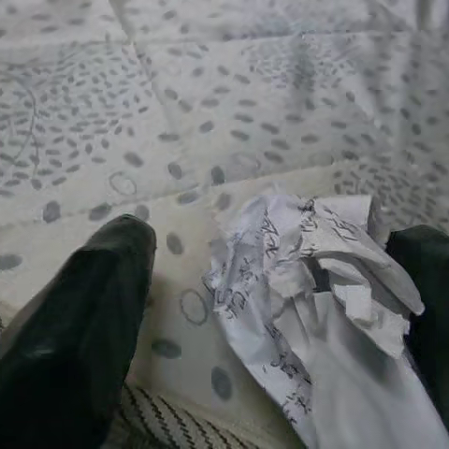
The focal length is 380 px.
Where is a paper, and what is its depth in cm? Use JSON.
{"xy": [300, 273], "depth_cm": 7.9}
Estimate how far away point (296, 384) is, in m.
0.08
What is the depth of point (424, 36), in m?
0.26
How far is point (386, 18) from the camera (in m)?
0.27
